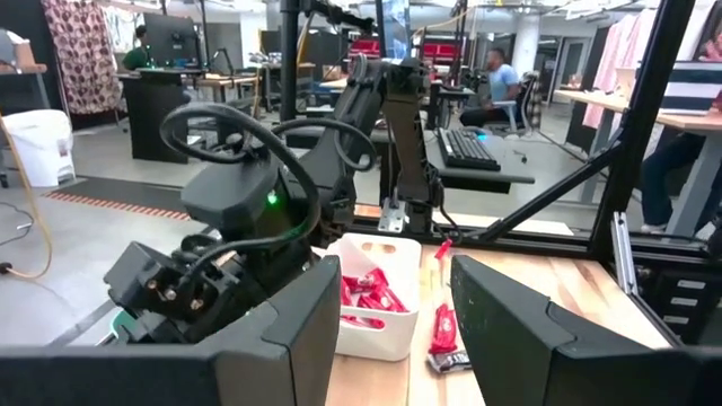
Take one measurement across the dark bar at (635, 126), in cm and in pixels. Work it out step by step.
True size ≈ 4.7 cm
Edge pixels: (622, 122), (650, 131)
Size in the image = √((650 − 622)² + (131 − 122)²) = 29 px
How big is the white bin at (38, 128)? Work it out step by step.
True size ≈ 60.6 cm
Edge pixels: (32, 110), (60, 177)
Size in the image = √((60 − 32)² + (177 − 110)²) = 73 px
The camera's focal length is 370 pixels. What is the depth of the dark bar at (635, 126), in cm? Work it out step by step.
Distance from the camera = focal length × true size / size in the image = 370 × 4.7 / 29 = 60.0 cm
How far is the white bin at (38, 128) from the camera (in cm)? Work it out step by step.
Distance from the camera = focal length × true size / size in the image = 370 × 60.6 / 73 = 307.2 cm
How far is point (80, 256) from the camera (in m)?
2.242
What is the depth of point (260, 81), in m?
4.864
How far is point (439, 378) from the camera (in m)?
0.439
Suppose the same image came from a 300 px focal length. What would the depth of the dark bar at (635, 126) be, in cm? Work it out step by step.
Distance from the camera = focal length × true size / size in the image = 300 × 4.7 / 29 = 48.6 cm
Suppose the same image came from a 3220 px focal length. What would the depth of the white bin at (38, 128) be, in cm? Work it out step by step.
Distance from the camera = focal length × true size / size in the image = 3220 × 60.6 / 73 = 2673.0 cm
